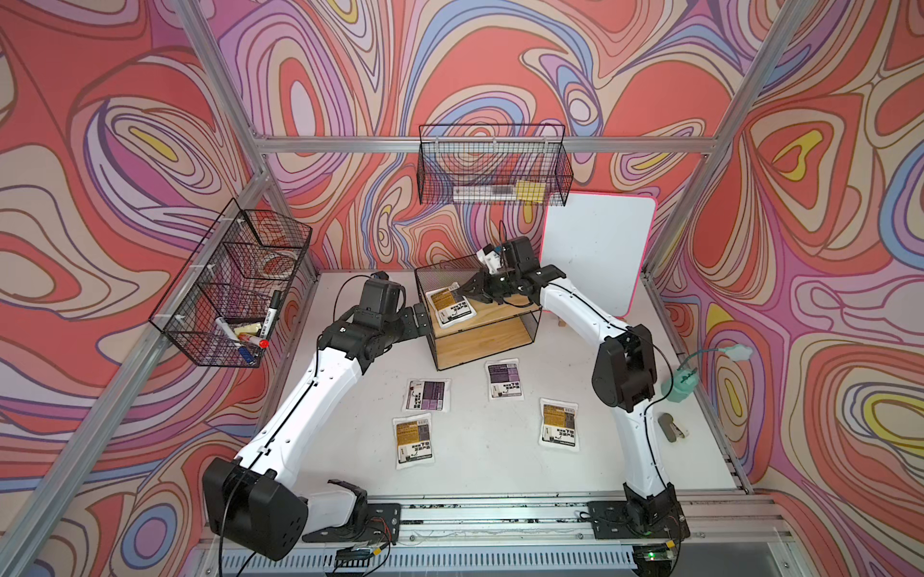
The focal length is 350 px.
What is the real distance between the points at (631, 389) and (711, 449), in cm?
46.3
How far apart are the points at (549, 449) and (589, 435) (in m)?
0.10
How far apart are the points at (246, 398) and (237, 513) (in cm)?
56.7
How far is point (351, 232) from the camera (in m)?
1.15
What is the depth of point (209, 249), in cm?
74.9
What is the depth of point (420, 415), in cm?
89.8
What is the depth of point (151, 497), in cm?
62.4
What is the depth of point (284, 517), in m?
0.40
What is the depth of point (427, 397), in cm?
92.2
